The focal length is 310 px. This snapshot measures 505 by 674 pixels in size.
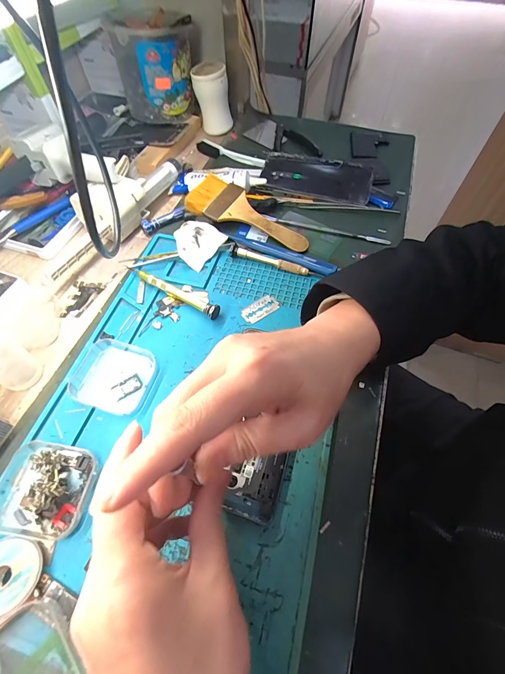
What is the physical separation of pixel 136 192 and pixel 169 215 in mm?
46

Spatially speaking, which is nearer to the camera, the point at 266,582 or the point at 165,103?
the point at 266,582

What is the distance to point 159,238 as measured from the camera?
1.293 ft

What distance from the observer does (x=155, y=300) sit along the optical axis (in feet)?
1.123

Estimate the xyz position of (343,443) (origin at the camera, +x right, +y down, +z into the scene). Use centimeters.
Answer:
(7.7, 9.0, 26.6)

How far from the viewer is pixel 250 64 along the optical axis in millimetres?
481

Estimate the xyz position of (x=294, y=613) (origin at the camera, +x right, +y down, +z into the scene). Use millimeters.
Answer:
(28, 182, 206)

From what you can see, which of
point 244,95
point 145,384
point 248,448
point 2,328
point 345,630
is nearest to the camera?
point 248,448

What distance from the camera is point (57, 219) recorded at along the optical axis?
1.341 ft

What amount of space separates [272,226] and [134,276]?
0.176 m

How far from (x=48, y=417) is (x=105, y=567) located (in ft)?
0.617

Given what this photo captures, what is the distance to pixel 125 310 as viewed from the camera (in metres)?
0.335

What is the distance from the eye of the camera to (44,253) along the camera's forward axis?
1.248ft

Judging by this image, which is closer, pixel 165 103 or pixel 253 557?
pixel 253 557

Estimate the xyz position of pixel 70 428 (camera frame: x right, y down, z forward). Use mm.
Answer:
(-158, 79, 272)

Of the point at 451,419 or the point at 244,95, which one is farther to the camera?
the point at 244,95

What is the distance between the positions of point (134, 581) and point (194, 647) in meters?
0.037

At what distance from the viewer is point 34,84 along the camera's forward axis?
1.308ft

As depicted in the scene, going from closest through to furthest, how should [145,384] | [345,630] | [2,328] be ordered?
[345,630]
[145,384]
[2,328]

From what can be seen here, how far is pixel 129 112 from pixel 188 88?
0.348 ft

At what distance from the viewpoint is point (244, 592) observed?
21.2 cm

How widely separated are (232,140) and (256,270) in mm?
299

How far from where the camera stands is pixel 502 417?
0.385m
